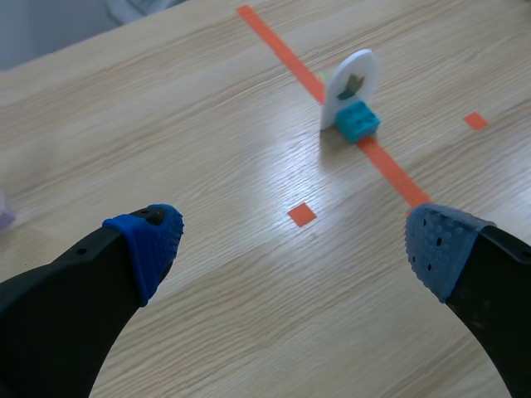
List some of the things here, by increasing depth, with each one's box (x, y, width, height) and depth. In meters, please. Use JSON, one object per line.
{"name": "white arched board", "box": [320, 49, 60, 81], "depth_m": 0.291}
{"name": "orange tape square", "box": [288, 202, 28, 25], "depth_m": 0.307}
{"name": "orange tape strip", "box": [237, 6, 194, 201], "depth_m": 0.308}
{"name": "light purple object", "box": [0, 192, 14, 39], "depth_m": 0.318}
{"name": "teal toy block", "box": [335, 101, 46, 42], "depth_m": 0.327}
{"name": "orange tape square", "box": [464, 112, 25, 19], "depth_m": 0.345}

